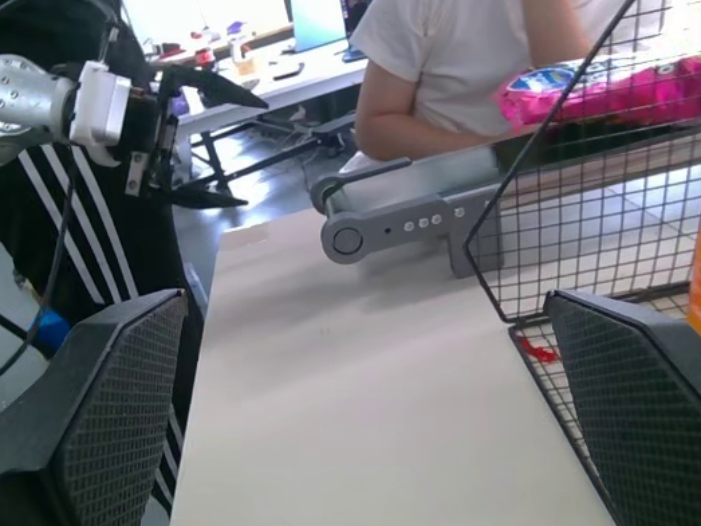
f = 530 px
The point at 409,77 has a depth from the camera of 86 cm.
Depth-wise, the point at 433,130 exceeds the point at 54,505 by 80 cm.
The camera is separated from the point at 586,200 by 46 cm.
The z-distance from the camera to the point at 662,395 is 7 cm.
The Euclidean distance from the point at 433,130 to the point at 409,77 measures 10 cm.
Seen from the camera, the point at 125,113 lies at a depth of 38 cm.
